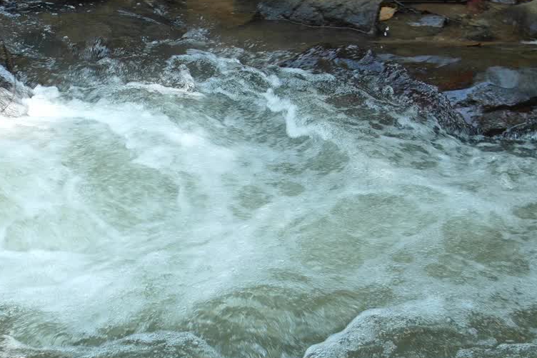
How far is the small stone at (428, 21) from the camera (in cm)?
672.7
